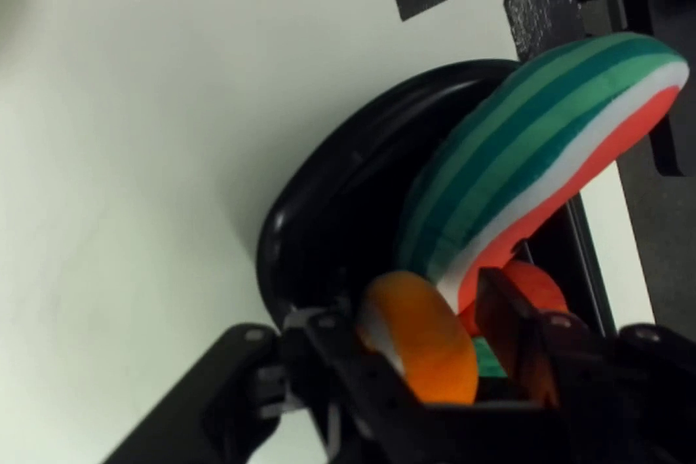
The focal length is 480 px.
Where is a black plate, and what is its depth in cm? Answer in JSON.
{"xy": [279, 224], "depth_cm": 16.1}
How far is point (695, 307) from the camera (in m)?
1.973
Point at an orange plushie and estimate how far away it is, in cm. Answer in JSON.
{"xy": [424, 333], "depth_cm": 15.2}
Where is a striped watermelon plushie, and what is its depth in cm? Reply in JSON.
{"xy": [489, 153], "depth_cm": 15.7}
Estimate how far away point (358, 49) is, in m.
0.196
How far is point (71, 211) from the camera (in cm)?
15.9
